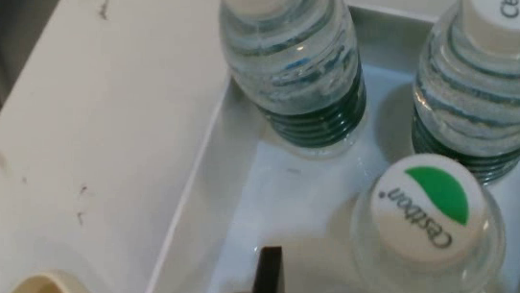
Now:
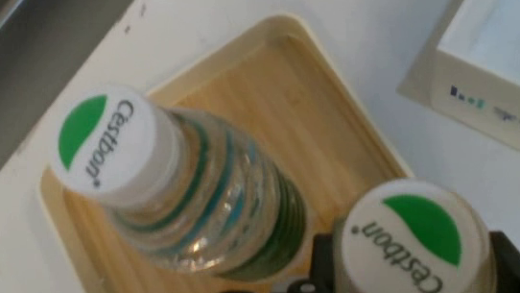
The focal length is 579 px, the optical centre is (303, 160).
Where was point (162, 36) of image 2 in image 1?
out of view
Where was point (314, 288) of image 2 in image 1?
on the gripper
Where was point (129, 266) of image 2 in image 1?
out of view
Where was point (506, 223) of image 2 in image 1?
out of view
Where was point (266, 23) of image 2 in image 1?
[29, 282]
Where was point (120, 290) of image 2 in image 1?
out of view
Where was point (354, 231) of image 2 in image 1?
moved
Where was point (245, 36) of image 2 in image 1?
out of view
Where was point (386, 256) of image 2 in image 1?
moved
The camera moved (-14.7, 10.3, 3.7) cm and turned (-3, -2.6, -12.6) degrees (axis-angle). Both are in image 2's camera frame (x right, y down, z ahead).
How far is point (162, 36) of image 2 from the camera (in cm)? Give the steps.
Match in image 1: out of view, so can't triangulate
Depth ≈ 38.2 cm
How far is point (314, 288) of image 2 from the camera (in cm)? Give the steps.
Match in image 1: it moves with the camera, so can't triangulate
Depth ≈ 13.7 cm
